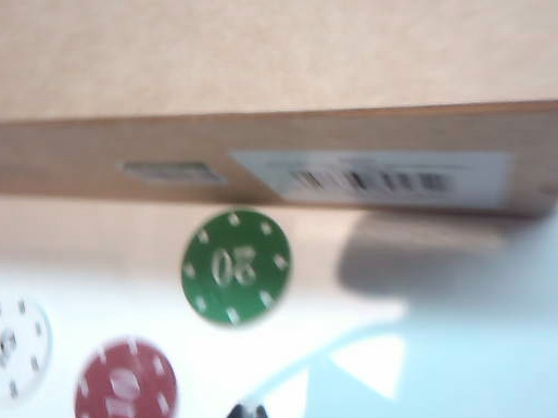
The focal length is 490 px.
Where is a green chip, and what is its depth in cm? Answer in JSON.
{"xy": [235, 266], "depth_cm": 16.0}
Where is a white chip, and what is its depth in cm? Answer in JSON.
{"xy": [9, 349], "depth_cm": 18.3}
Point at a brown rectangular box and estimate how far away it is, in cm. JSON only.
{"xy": [266, 53], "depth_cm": 9.4}
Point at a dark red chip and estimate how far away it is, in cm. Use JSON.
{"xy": [126, 397], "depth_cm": 16.2}
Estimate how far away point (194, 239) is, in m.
0.168
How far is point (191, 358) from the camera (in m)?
0.160
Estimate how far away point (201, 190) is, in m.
0.151
